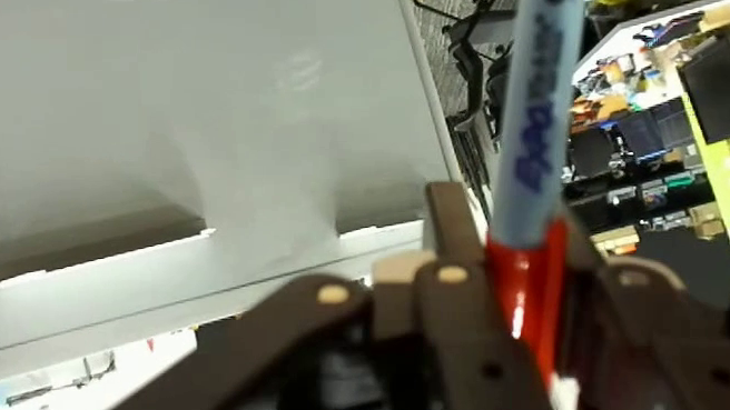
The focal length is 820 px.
Prompt: camera to the spot at pixel [42, 349] distance pls
Response: Approximately 1.11 metres.

Prompt: Camera distance of the spot at pixel [726, 79]?
Response: Approximately 3.04 metres.

Prompt: camera to the spot at pixel [403, 318] distance pls
Response: Approximately 0.12 metres.

Prompt: Hey, which is nearer the camera, the spot at pixel [216, 221] or the spot at pixel [631, 340]?
Response: The spot at pixel [631, 340].

